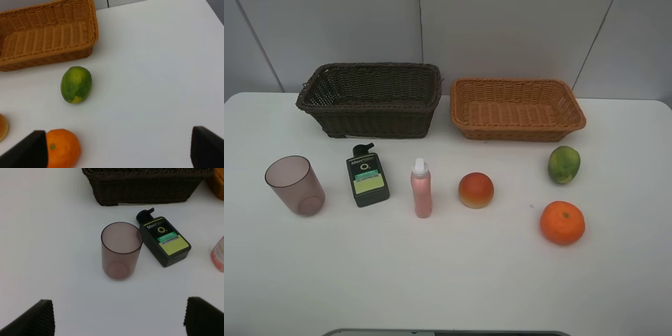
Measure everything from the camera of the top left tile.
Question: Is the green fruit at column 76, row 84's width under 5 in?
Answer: Yep

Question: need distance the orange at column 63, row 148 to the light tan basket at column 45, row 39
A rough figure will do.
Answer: 34 cm or so.

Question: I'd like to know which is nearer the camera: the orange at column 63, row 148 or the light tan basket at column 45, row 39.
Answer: The orange is closest.

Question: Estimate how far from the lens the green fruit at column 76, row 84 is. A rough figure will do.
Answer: Close to 42 cm.

